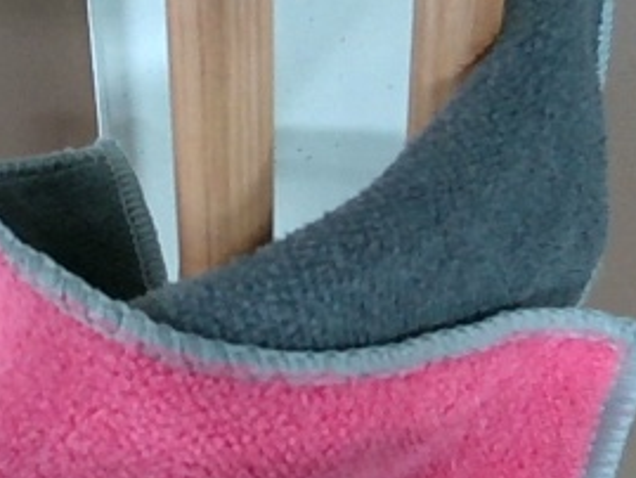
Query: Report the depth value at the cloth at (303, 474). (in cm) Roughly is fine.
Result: 13 cm
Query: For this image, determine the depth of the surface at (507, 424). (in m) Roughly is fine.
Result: 0.15 m
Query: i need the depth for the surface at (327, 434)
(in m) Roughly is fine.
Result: 0.13 m
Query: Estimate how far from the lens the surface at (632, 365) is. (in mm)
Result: 145 mm
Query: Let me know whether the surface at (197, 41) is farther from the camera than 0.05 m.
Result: Yes
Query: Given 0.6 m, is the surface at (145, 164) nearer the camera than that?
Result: Yes
